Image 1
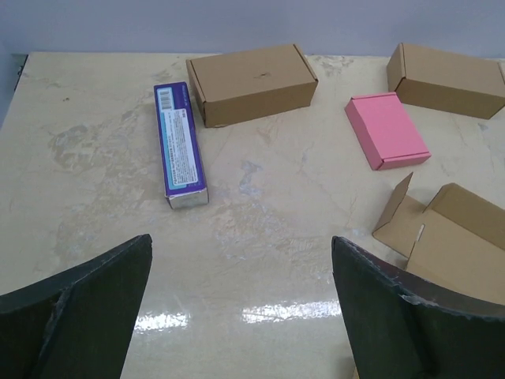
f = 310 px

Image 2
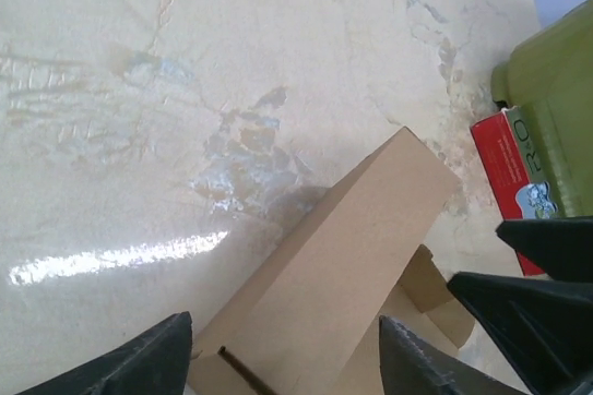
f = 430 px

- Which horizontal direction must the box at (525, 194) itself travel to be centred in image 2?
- left
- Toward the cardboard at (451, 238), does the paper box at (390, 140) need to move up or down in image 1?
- down
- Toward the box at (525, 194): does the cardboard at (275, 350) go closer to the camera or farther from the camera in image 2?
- farther
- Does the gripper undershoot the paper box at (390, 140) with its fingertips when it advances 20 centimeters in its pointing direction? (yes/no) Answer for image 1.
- yes
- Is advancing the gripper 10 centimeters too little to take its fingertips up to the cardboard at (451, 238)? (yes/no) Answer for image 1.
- yes
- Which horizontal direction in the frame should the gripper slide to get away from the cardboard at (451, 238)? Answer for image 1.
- left
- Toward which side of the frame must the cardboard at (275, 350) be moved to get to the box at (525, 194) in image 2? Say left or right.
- right
